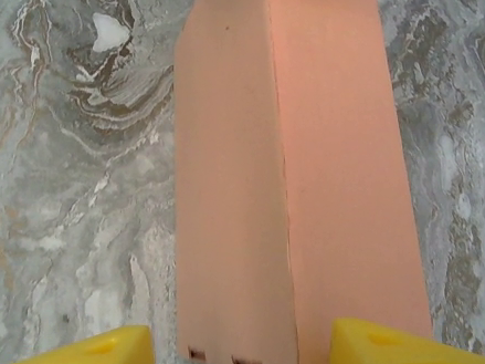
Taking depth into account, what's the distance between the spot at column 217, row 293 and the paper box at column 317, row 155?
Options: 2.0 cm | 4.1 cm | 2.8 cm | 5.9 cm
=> 5.9 cm
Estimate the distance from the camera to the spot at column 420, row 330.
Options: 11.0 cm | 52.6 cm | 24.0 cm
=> 11.0 cm
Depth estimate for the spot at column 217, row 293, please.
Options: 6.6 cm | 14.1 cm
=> 14.1 cm
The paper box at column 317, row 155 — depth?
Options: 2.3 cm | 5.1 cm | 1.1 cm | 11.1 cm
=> 11.1 cm
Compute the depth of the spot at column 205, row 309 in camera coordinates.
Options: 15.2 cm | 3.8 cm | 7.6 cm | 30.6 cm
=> 15.2 cm
